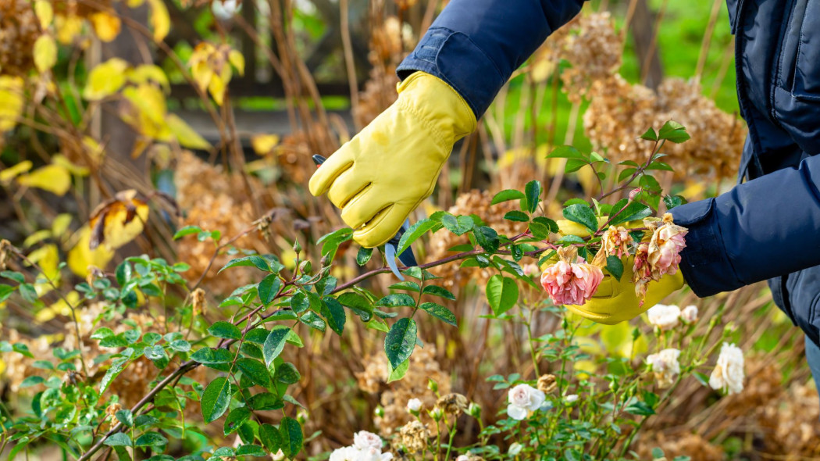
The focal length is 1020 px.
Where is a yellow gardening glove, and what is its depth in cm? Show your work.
Location: (395, 159)
Opposite edges: (344, 220), (451, 87)
Size in the image = sqrt((451 - 344)^2 + (220 - 87)^2) = 171 px
Physical size: about 17.8 cm
Depth = focal length * physical size / size in the image = 1020 * 17.8 / 171 = 106.2 cm
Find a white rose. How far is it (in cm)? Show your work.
Location: (728, 369)
Opposite edges: (726, 392), (732, 344)
Size in the image = sqrt((732 - 726)^2 + (392 - 344)^2) = 48 px
Physical size: about 5.5 cm
Depth = focal length * physical size / size in the image = 1020 * 5.5 / 48 = 116.9 cm
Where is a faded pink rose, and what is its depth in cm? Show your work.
Location: (571, 279)
Opposite edges: (541, 282), (603, 275)
Size in the image = sqrt((603 - 541)^2 + (282 - 275)^2) = 62 px
Physical size: about 5.4 cm
Depth = focal length * physical size / size in the image = 1020 * 5.4 / 62 = 88.8 cm
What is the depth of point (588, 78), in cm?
139.9
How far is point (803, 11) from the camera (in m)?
0.996
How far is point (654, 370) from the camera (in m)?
1.150
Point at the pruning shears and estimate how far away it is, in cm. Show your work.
Location: (391, 243)
Opposite edges: (317, 154), (411, 266)
Size in the image = sqrt((411 - 317)^2 + (266 - 154)^2) = 146 px
Physical size: about 15.2 cm
Depth = focal length * physical size / size in the image = 1020 * 15.2 / 146 = 106.2 cm
